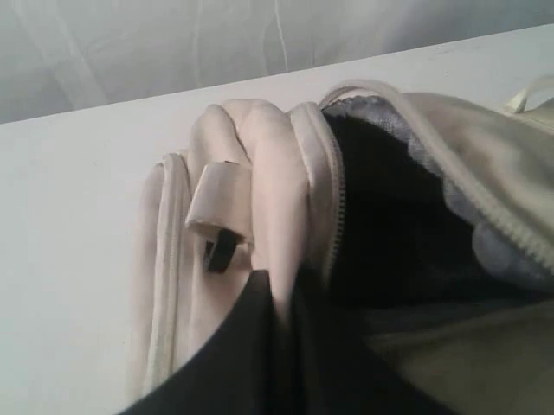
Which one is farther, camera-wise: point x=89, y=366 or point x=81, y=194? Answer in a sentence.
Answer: It would be point x=81, y=194.
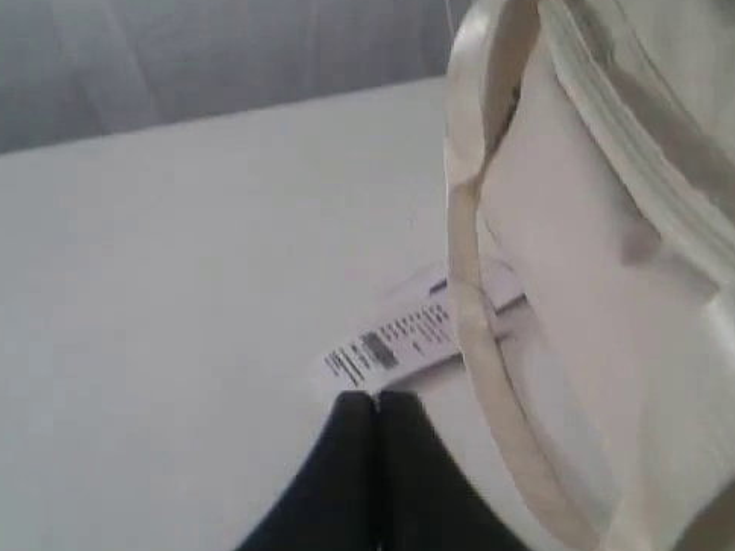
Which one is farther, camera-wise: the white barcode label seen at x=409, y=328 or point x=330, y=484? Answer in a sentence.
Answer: It would be the white barcode label seen at x=409, y=328.
